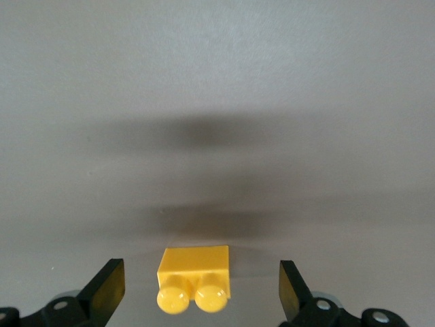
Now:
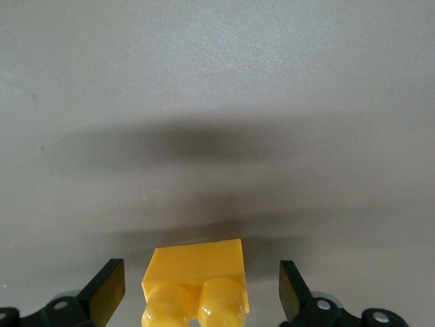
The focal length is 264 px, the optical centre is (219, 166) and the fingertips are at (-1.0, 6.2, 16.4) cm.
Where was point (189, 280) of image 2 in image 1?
[190, 273]
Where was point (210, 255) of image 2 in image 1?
[205, 256]
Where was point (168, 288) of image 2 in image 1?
[175, 278]
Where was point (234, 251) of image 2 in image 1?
[223, 254]
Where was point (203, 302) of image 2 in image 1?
[199, 288]
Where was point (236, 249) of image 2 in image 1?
[224, 253]
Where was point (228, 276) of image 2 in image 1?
[217, 271]
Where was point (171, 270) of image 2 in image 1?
[177, 265]
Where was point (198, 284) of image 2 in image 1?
[196, 276]
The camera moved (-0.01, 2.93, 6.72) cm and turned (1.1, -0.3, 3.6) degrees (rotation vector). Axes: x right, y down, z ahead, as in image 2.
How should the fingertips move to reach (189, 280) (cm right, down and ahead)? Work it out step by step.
Match in image 1: (190, 273)
Lens distortion: small
With the camera's turn undone = (190, 273) rotated by (-1.1, 0.3, -3.6) degrees = (198, 280)
Parallax in x = 198 - 189 = 9 px, too small to triangulate
Estimated depth ≈ 15.7 cm
Right of the camera = (x - centre x) × depth / focal length = (189 - 219) × 15.7 / 264 = -1.8 cm
Down from the camera = (y - centre y) × depth / focal length = (280 - 166) × 15.7 / 264 = 6.8 cm
From the fingertips = (right, down, depth) - fingertips = (-1.8, 6.8, 15.7) - (-1.0, 6.2, 16.4) = (-0.8, 0.6, -0.7) cm
Would the fingertips close on that exact spot? yes
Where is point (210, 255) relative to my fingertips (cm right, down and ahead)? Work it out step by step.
Match in image 1: (205, 256)
Lens distortion: small
With the camera's turn undone = (205, 256) rotated by (-1.1, 0.3, -3.6) degrees = (212, 262)
Parallax in y = 262 - 255 = 7 px, too small to triangulate
Estimated depth ≈ 17.6 cm
Right of the camera = (x - centre x) × depth / focal length = (210 - 219) × 17.6 / 264 = -0.6 cm
Down from the camera = (y - centre y) × depth / focal length = (255 - 166) × 17.6 / 264 = 5.9 cm
From the fingertips = (right, down, depth) - fingertips = (-0.6, 5.9, 17.6) - (-1.0, 6.2, 16.4) = (0.4, -0.3, 1.2) cm
Would the fingertips close on that exact spot? maybe
